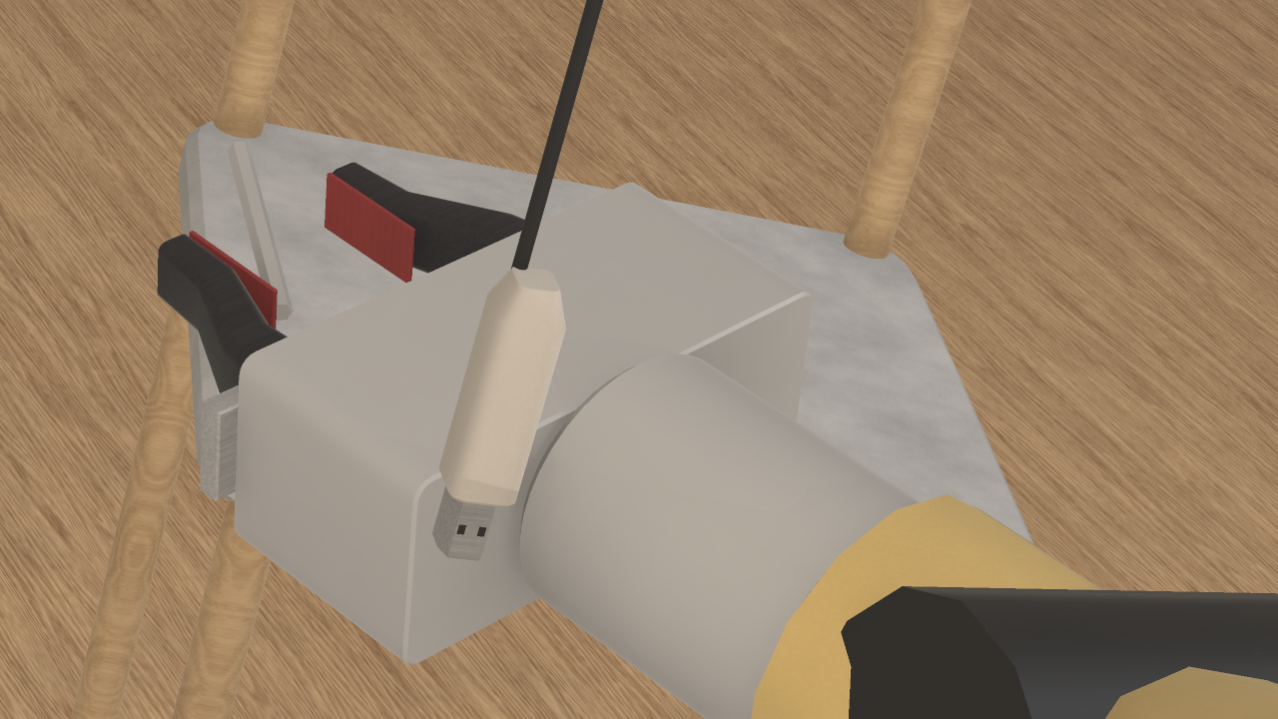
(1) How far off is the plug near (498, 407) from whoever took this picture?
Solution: 0.6 metres
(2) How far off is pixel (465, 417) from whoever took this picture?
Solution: 0.6 metres
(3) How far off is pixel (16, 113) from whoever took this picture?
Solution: 3.2 metres
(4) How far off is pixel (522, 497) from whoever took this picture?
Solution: 0.8 metres
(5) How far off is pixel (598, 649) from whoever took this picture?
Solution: 2.7 metres
